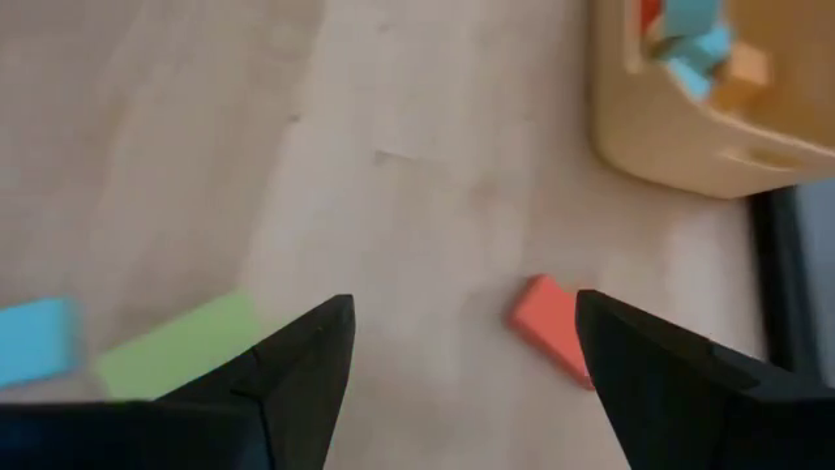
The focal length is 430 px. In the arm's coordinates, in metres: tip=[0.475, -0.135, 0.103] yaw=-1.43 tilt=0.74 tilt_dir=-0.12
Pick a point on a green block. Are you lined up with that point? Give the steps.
Green block: pixel (172, 354)
Where the gripper would land if it went straight down: (392, 347)
Offset right in the picture ≈ -0.092 m
Offset up in the picture ≈ -0.006 m
Picture right, in the arm's axes = (cos(yaw), sin(yaw)) = (cos(-1.43), sin(-1.43)) = (0.140, -0.990)
Picture up, in the arm's axes = (-sin(yaw), cos(yaw)) = (0.990, 0.140)
Move = offset right × picture right + offset up × picture up = -0.092 × (0.140, -0.990) + (-0.006) × (0.990, 0.140) = (-0.019, 0.090) m
Goal = tip + move = (0.475, -0.135) + (-0.019, 0.090) = (0.456, -0.045) m
Length of the move = √((-0.019)² + 0.090²) = 0.092 m
Lined up (within 0.02 m)? 0.092 ≥ 0.02, so no
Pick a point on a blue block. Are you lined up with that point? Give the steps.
Blue block: pixel (39, 321)
Where the gripper would land if it went straight down: (392, 347)
Offset right in the picture ≈ -0.140 m
Offset up in the picture ≈ 0.004 m
Picture right, in the arm's axes = (cos(yaw), sin(yaw)) = (cos(-1.43), sin(-1.43)) = (0.140, -0.990)
Picture up, in the arm's axes = (-sin(yaw), cos(yaw)) = (0.990, 0.140)
Move = offset right × picture right + offset up × picture up = -0.140 × (0.140, -0.990) + 0.004 × (0.990, 0.140) = (-0.016, 0.139) m
Goal = tip + move = (0.475, -0.135) + (-0.016, 0.139) = (0.459, 0.004) m
Length of the move = √((-0.016)² + 0.139²) = 0.140 m
Lined up (within 0.02 m)? 0.140 ≥ 0.02, so no
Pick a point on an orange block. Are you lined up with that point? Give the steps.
Orange block: pixel (543, 312)
Where the gripper would land if it went straight down: (392, 347)
Offset right in the picture ≈ 0.072 m
Offset up in the picture ≈ 0.017 m
Picture right, in the arm's axes = (cos(yaw), sin(yaw)) = (cos(-1.43), sin(-1.43)) = (0.140, -0.990)
Picture up, in the arm's axes = (-sin(yaw), cos(yaw)) = (0.990, 0.140)
Move = offset right × picture right + offset up × picture up = 0.072 × (0.140, -0.990) + 0.017 × (0.990, 0.140) = (0.027, -0.069) m
Goal = tip + move = (0.475, -0.135) + (0.027, -0.069) = (0.502, -0.204) m
Length of the move = √(0.027² + (-0.069)²) = 0.074 m
Lined up (within 0.02 m)? 0.074 ≥ 0.02, so no
